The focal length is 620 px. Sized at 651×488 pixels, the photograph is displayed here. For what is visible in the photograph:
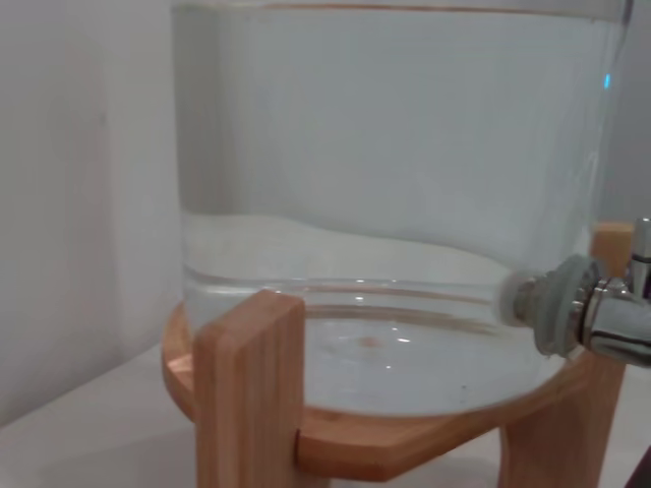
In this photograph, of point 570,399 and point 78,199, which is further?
point 78,199

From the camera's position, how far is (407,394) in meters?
0.189

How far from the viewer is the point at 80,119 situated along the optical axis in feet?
1.161

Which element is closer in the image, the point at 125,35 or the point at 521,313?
the point at 521,313

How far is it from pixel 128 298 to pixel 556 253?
0.300 m

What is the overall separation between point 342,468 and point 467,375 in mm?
52

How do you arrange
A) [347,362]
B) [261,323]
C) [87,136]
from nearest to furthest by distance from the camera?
[261,323] → [347,362] → [87,136]

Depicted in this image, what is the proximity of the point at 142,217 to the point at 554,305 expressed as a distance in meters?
0.294

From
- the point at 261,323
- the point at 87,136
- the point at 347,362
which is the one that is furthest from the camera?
the point at 87,136

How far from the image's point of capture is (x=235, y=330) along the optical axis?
0.475 feet

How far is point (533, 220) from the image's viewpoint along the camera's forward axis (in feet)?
0.588

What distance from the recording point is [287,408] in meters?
0.166

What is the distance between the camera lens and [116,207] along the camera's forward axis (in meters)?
0.389

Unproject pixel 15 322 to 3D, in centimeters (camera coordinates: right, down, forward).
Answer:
(-16.7, 4.2, 34.6)

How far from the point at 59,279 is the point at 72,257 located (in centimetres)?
1.4

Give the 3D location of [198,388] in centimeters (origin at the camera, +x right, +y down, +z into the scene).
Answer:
(-2.8, 3.3, 14.6)

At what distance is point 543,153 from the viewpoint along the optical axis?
0.560 feet

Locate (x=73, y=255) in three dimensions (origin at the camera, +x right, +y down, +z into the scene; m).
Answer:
(-0.145, 0.005, 0.369)

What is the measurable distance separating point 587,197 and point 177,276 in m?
0.318

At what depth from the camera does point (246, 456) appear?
15.3cm

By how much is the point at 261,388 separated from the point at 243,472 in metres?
0.021

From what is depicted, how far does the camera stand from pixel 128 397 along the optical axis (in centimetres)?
36.9
